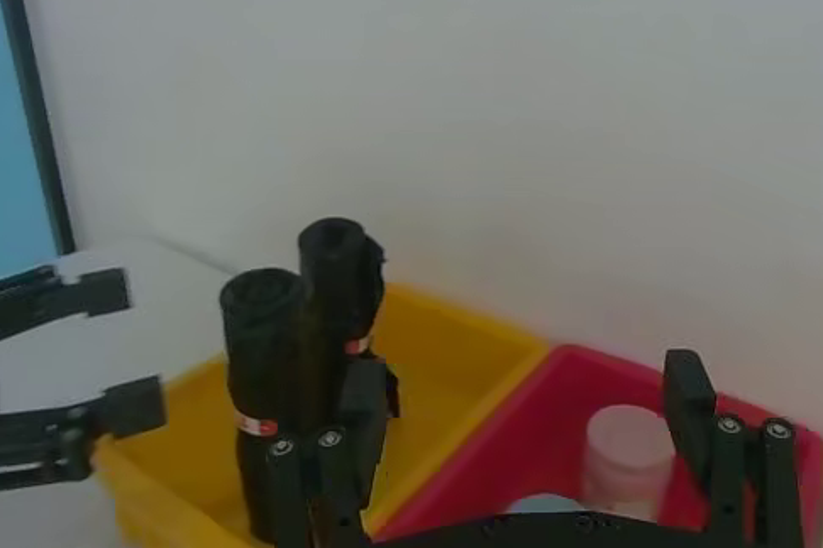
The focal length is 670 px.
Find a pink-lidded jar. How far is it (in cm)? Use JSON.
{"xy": [627, 449], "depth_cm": 36.0}
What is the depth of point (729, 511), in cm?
13.3
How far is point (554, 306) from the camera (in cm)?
48.3
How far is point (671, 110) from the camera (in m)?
0.39
